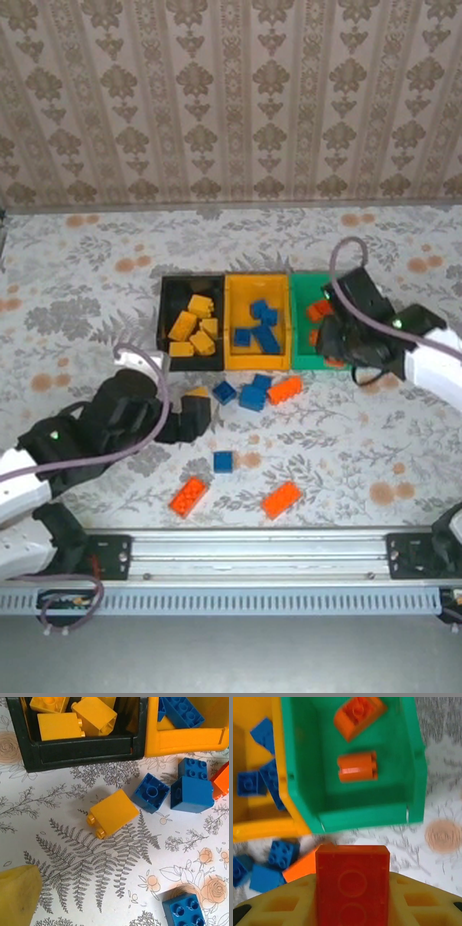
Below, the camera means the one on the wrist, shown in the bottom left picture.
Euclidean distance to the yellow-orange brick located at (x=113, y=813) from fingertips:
11.4 cm
